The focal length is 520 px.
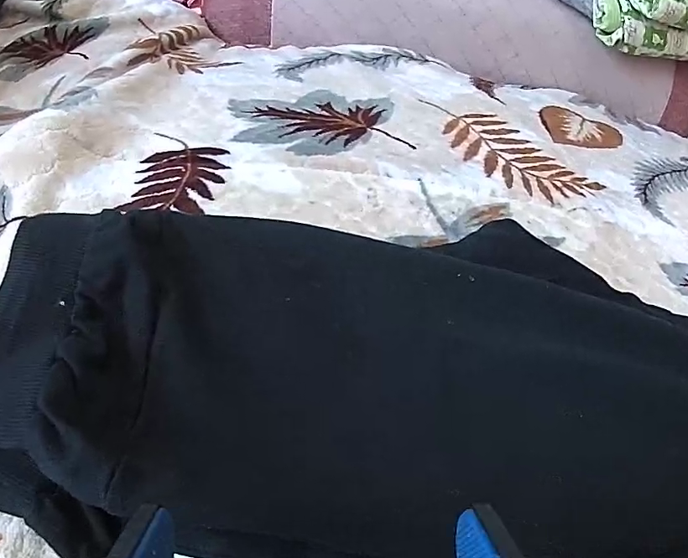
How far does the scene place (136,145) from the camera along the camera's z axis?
1.153 feet

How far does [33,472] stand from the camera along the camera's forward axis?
0.146m

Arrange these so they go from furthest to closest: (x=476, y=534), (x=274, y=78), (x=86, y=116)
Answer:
(x=274, y=78) > (x=86, y=116) > (x=476, y=534)

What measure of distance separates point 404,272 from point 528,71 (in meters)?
0.581

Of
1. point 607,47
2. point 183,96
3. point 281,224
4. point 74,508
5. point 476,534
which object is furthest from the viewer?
point 607,47

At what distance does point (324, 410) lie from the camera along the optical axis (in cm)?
19.1

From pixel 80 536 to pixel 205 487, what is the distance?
1.89 inches

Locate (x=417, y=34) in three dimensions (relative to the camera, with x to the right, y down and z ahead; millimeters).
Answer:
(100, -335, 642)

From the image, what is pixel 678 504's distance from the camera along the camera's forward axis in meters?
0.180

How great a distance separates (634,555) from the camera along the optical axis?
0.552 ft

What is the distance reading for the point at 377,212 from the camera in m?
0.335

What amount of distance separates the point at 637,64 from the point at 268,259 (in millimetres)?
734

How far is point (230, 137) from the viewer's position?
0.382 metres

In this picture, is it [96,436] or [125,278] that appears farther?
[125,278]

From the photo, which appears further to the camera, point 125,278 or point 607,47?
point 607,47

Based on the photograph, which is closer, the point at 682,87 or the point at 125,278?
the point at 125,278

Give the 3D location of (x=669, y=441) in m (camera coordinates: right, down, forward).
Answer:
(0.154, 0.068, 0.199)

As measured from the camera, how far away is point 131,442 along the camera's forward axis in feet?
0.531

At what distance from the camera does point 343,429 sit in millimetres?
186

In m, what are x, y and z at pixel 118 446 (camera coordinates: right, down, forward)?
(-0.077, 0.055, 0.157)

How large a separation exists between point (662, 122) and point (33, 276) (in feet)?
2.933

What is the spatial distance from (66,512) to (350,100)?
42.6 cm

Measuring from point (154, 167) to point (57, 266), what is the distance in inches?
6.29
